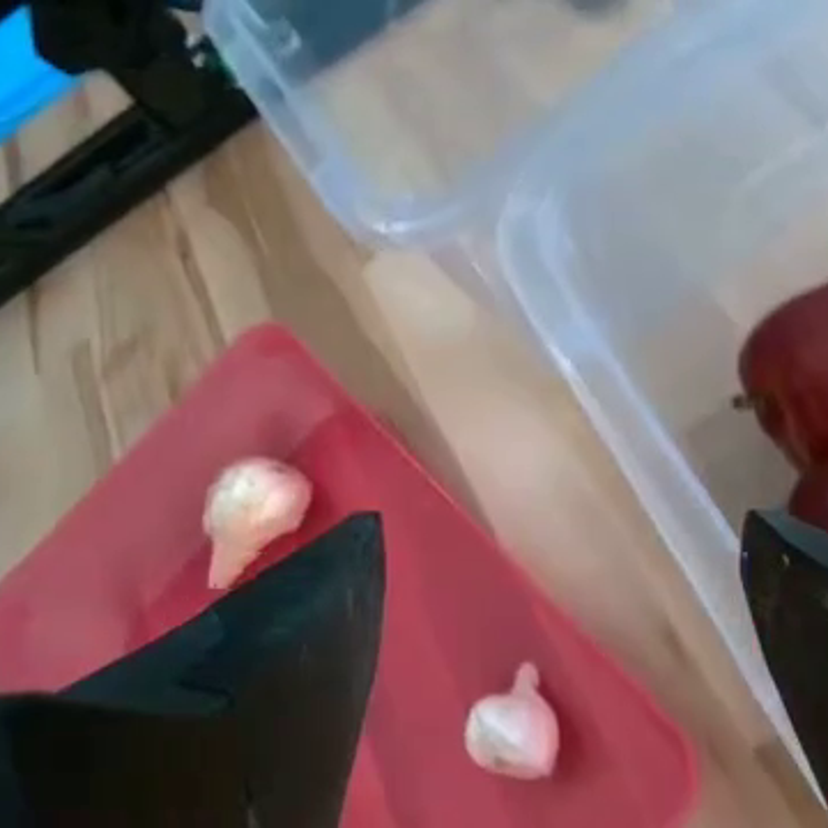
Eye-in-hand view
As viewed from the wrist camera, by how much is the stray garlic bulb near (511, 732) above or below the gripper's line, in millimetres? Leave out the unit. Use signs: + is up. -143
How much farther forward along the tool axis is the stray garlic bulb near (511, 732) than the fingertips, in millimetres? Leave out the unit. 112
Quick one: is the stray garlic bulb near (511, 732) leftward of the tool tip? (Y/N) Y
